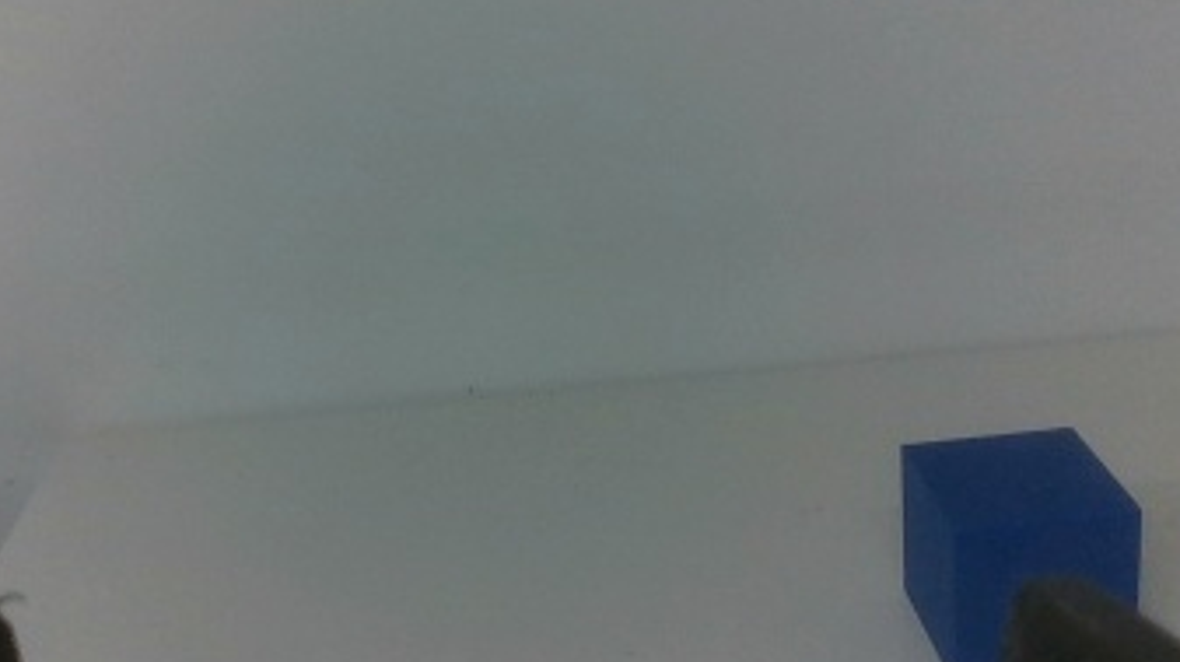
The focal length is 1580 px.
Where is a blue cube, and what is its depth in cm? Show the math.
Location: (1017, 506)
Edge pixels: (906, 567), (1140, 543)
Span in the image = sqrt((1140 - 906)^2 + (567 - 543)^2) = 235 px
Actual span: about 6.6 cm
Depth = focal length * actual span / span in the image = 1580 * 6.6 / 235 = 44.4 cm
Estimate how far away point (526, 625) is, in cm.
50.4
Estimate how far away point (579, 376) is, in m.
0.665
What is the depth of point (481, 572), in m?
0.537
